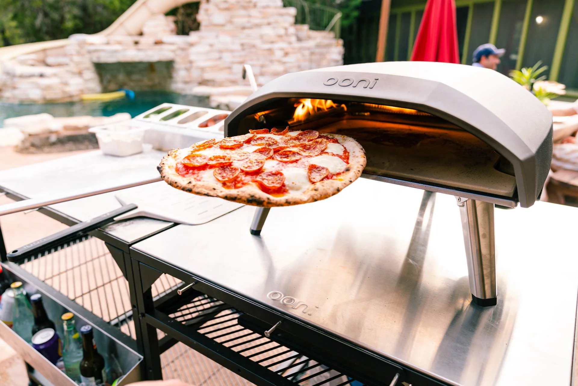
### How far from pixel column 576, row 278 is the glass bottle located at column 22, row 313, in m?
About 1.066 meters

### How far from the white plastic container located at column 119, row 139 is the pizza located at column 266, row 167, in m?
About 0.798 meters

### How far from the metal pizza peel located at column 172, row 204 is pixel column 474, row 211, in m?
About 0.595 meters

